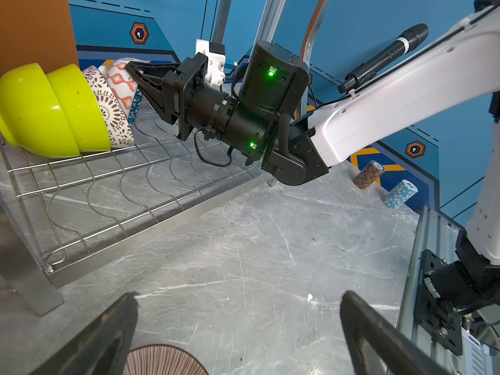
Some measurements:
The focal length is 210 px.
1. Does the striped bowl seen at <165, 361> lie more than 30cm away from the gripper's fingertips in a direct line?
1: No 2: Yes
1: No
2. On which side of the brown-and-white patterned bowl seen at <109, 110> do the gripper's jaws appear in the photo, left or right?
1: left 2: right
2: right
3. I need the image direction: is the striped bowl seen at <165, 361> up or down from the brown-and-white patterned bowl seen at <109, 110> in this shot?
1: up 2: down
2: down
4. To get the brown-and-white patterned bowl seen at <109, 110> over to the striped bowl seen at <165, 361>, would it have to move closer to the camera or farther from the camera?
1: farther 2: closer
2: closer
